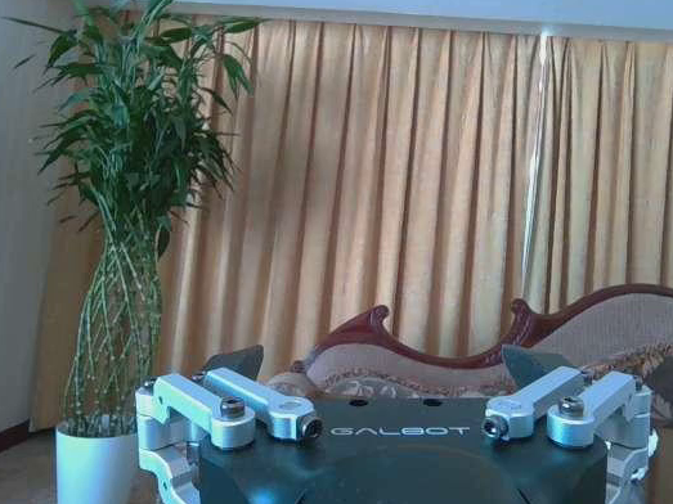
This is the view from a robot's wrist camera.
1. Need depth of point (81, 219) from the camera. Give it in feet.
That's 9.0 ft.
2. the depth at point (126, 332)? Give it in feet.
6.7 ft.
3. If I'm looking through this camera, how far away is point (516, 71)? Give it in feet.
Roughly 8.5 ft.
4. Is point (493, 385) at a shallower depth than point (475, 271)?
yes
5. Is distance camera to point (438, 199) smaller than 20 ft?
yes
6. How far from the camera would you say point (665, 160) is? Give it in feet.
I'd say 8.3 ft.
